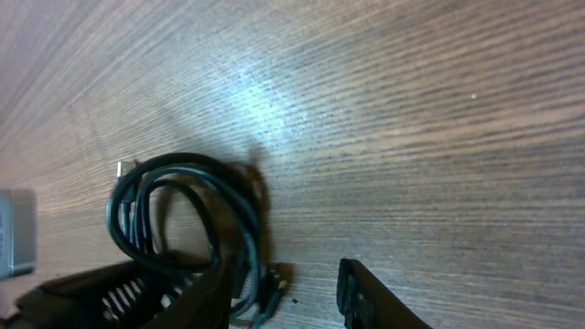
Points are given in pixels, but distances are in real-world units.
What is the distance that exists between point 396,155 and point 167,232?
0.181 meters

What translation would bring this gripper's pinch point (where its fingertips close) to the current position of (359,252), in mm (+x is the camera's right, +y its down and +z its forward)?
(34, 8, 49)

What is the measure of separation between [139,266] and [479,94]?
221 millimetres

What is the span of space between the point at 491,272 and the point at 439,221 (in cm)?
2.6

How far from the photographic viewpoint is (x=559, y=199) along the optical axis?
9.9cm

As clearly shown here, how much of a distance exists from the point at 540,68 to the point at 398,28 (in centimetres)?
4.9

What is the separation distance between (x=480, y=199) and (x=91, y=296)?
20.1cm

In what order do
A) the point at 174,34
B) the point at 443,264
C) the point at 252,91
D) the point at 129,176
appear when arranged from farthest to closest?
the point at 129,176
the point at 174,34
the point at 252,91
the point at 443,264

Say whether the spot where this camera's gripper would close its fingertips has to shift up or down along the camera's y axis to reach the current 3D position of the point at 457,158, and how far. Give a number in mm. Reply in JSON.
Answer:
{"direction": "up", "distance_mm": 37}

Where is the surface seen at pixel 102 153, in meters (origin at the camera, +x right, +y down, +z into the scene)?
(-0.164, -0.008, 0.258)

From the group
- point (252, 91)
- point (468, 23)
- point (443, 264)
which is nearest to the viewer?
point (468, 23)

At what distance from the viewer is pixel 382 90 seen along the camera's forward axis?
0.404ft

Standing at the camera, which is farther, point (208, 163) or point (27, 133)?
point (27, 133)

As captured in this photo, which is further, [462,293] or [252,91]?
[252,91]

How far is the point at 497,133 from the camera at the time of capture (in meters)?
0.105

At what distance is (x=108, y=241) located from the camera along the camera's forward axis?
11.24 inches

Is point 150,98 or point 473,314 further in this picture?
point 150,98

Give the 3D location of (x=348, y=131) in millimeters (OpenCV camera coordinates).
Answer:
(27, -15, 135)

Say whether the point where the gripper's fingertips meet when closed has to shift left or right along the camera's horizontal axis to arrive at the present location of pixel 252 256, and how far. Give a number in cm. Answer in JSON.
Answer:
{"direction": "left", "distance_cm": 2.1}

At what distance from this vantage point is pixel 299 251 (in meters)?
0.163

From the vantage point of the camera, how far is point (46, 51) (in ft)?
0.908

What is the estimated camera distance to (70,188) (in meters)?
0.308

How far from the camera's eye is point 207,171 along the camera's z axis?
6.81 inches

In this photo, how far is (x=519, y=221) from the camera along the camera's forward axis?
10.7 centimetres

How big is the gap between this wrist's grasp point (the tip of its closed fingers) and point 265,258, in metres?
0.087

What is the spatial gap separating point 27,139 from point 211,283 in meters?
0.401

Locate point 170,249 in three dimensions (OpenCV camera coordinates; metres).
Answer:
(-0.092, 0.066, 0.229)
